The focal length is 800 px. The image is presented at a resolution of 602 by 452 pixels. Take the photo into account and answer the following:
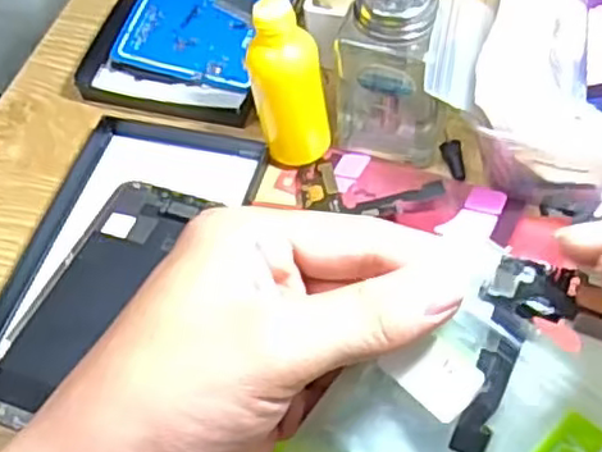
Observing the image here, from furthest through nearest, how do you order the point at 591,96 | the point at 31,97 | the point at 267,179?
the point at 31,97
the point at 267,179
the point at 591,96

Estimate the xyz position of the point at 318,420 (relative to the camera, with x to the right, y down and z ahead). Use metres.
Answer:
(0.006, 0.065, 0.268)

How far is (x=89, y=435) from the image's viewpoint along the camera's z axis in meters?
0.213

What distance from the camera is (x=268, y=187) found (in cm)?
43.2

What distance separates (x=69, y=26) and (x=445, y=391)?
375 mm

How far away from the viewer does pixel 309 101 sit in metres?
0.407

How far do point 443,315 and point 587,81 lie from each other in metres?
0.203

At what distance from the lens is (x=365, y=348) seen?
0.235m

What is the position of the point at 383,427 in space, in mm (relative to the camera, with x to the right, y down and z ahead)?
(27, 66, 265)

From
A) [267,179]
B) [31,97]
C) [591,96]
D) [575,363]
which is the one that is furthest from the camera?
[31,97]

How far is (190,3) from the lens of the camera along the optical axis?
0.493 metres

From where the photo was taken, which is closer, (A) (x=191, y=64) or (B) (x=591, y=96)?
(B) (x=591, y=96)

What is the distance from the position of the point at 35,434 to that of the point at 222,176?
23.0 cm

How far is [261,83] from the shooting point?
1.295 ft

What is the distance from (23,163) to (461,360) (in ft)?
0.978

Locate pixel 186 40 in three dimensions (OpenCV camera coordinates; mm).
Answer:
(-68, -110, 478)

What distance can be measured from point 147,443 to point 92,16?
1.231 feet

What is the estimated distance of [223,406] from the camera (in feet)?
0.703

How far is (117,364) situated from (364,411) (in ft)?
0.288

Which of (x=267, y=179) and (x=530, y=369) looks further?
(x=267, y=179)

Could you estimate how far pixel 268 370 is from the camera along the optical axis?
217mm

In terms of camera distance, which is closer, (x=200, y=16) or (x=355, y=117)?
(x=355, y=117)

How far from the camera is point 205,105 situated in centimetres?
47.2
